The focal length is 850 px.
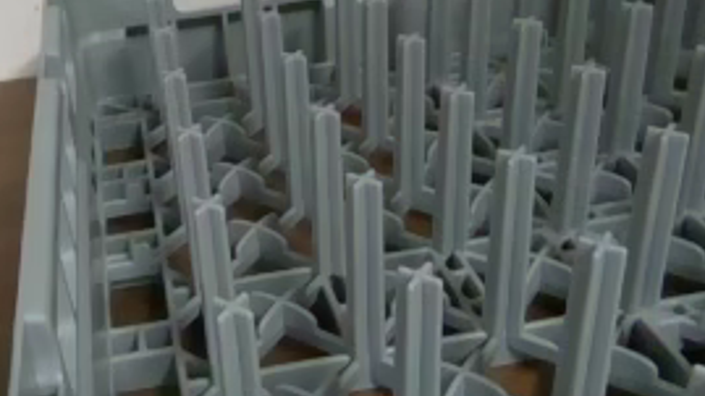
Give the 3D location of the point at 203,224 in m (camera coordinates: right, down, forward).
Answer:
(-0.050, 0.009, 0.282)

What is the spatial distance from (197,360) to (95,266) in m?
0.063

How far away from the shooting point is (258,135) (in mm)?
484

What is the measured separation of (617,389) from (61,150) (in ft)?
0.728

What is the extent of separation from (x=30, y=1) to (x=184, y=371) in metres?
0.363

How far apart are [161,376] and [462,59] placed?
0.284m

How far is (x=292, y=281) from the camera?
0.374 m

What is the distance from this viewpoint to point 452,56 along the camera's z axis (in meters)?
0.533

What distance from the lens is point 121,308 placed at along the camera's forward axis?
372 millimetres

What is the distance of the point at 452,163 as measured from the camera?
36.5cm

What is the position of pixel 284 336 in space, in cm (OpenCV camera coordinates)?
(-2.9, 5.6, 34.8)

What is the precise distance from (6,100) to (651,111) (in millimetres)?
406

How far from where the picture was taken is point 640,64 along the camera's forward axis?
0.429 metres

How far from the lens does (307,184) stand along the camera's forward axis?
424 mm

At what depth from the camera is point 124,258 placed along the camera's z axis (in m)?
0.386

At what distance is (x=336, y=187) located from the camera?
35.1 centimetres

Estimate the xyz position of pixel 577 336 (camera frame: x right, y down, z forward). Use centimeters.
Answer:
(6.6, 4.1, 27.7)
